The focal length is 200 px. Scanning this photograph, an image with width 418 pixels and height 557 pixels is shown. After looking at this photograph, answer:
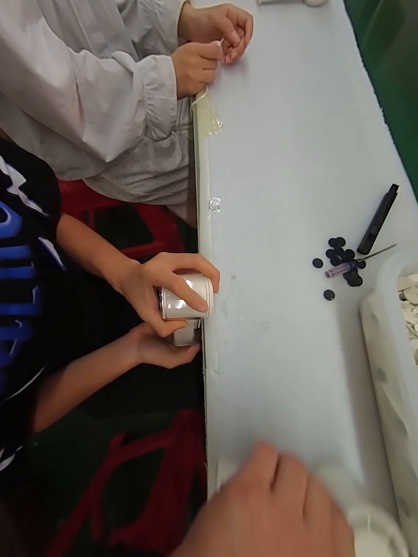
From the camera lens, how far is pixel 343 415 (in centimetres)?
23.8

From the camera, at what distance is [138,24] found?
0.39m

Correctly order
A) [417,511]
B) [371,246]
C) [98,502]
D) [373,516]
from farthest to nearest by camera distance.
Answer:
[98,502], [371,246], [417,511], [373,516]

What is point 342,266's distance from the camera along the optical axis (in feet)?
0.92

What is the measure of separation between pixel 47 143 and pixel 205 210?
380mm

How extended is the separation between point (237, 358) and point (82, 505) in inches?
29.63

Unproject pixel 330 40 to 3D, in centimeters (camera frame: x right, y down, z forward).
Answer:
(25.5, -49.8, 42.1)

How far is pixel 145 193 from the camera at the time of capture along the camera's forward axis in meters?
0.56

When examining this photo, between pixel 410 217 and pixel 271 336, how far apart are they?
0.28m

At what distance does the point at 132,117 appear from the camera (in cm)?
35.1

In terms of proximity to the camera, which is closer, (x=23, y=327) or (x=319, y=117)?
(x=23, y=327)

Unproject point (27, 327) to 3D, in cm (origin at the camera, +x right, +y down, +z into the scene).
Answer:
(-20.2, 5.5, 22.4)

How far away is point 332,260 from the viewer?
11.49 inches

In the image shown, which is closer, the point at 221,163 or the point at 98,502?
the point at 221,163

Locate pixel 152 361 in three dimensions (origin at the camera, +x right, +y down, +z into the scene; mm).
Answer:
(-82, 122, 294)

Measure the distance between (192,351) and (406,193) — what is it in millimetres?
412

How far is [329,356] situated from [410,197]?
280 mm

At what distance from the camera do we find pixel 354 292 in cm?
28.2

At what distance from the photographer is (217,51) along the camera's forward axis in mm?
340

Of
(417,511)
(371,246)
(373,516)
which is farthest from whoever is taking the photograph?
(371,246)

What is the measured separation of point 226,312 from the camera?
0.891ft

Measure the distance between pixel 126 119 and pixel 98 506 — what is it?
0.96 meters

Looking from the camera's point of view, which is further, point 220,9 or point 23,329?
point 220,9
